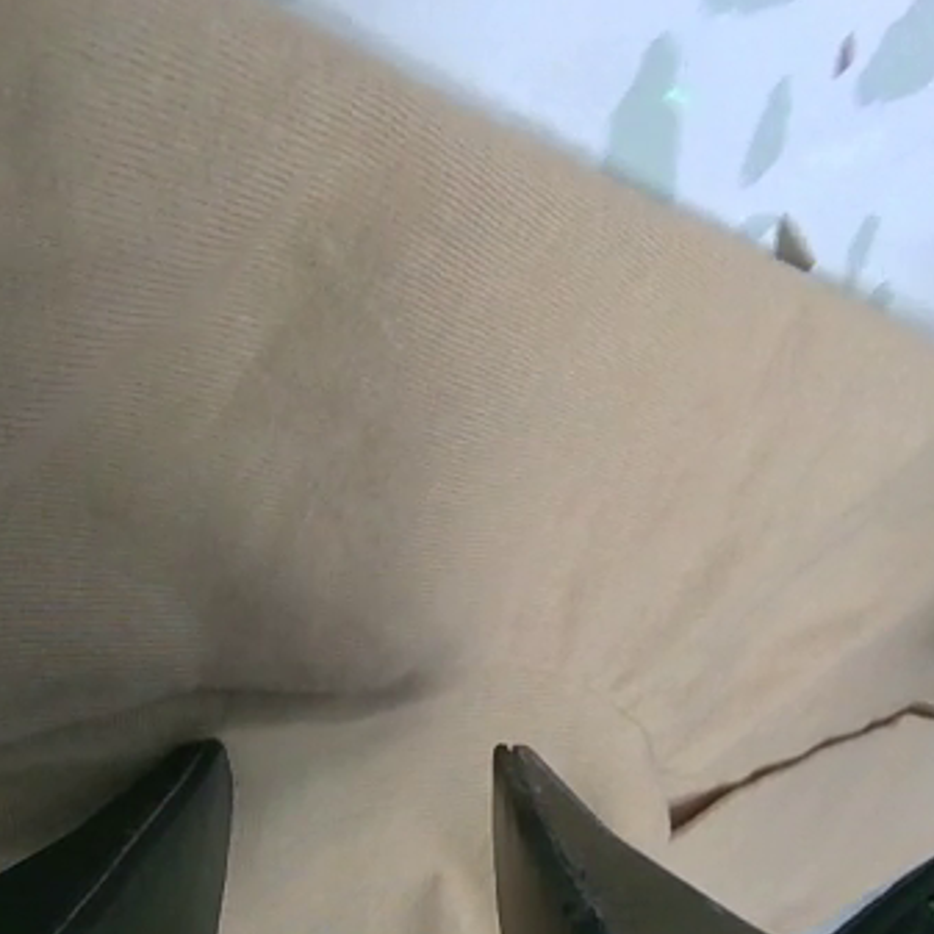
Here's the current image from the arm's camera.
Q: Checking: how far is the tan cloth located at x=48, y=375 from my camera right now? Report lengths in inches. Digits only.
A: 4.0
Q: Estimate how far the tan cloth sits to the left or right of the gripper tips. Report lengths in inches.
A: 1.0 to the left
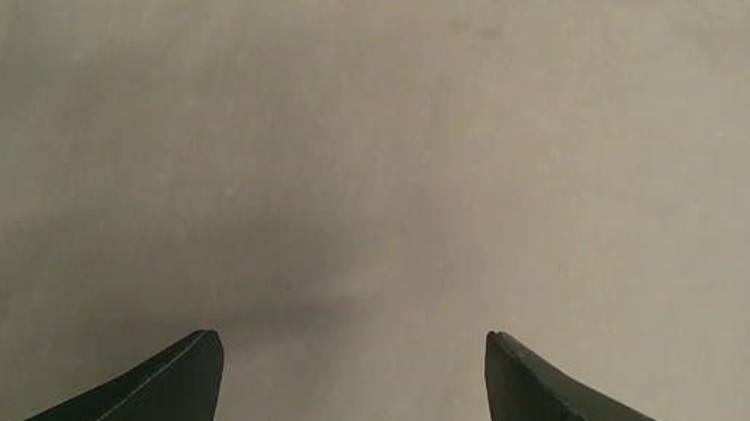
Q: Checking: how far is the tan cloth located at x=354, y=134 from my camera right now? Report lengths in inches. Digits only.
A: 7.1
